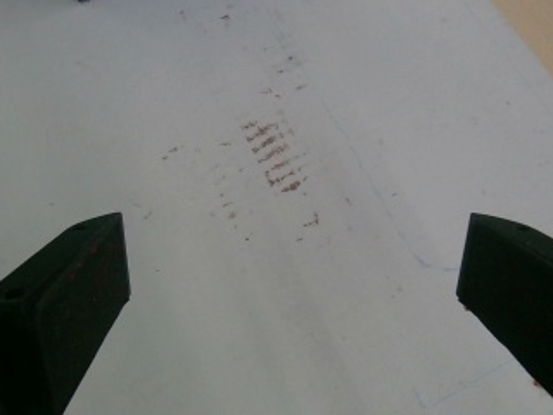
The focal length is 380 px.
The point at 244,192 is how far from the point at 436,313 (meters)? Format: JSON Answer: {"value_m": 0.176}
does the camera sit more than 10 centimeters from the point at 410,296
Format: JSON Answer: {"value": true}
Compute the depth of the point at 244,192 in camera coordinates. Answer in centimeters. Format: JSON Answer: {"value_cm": 30.9}
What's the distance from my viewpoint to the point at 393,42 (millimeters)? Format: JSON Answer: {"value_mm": 359}
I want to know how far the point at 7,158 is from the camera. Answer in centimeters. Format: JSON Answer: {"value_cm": 30.6}
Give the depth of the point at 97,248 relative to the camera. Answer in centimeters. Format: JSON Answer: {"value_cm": 7.7}
